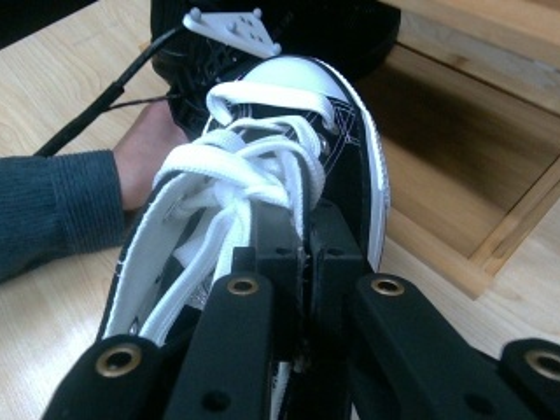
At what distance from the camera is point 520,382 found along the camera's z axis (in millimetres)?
55

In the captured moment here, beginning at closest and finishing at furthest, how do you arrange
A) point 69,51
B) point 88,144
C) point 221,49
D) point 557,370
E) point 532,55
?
point 557,370
point 532,55
point 221,49
point 88,144
point 69,51

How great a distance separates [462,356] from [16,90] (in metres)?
0.572

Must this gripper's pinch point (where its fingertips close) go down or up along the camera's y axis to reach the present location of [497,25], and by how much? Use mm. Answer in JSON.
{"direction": "up", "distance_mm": 80}

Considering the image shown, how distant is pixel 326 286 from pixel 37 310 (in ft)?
1.020

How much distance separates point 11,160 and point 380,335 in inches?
11.88

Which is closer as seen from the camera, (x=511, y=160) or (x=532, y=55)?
(x=532, y=55)

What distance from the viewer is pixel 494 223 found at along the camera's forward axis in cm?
31.5

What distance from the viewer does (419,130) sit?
37.3 centimetres

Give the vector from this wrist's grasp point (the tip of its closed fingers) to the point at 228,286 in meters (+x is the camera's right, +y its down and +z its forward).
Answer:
(-0.011, 0.008, -0.040)

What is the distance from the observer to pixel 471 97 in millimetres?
392

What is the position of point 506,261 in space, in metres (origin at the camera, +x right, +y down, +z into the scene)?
(0.173, 0.040, 0.302)

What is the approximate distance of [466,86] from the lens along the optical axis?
1.313 feet

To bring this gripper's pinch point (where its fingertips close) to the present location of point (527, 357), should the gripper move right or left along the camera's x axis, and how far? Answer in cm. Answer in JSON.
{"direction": "right", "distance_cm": 3.5}

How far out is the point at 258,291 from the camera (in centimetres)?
7.1

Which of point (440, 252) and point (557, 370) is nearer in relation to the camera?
point (557, 370)

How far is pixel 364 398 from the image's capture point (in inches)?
2.82

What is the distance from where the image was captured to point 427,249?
0.302 metres

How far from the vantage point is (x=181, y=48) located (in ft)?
0.901

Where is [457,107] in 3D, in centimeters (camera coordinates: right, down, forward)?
(17.4, -10.1, 38.5)

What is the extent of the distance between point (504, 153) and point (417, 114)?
85mm

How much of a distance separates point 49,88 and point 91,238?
0.278 metres

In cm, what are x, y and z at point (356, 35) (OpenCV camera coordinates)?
(7.6, -17.6, 38.9)

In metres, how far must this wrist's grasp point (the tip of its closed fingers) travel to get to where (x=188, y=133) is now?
0.198

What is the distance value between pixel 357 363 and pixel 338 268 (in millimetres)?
19

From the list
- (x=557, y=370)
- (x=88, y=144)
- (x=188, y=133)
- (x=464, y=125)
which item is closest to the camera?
(x=557, y=370)
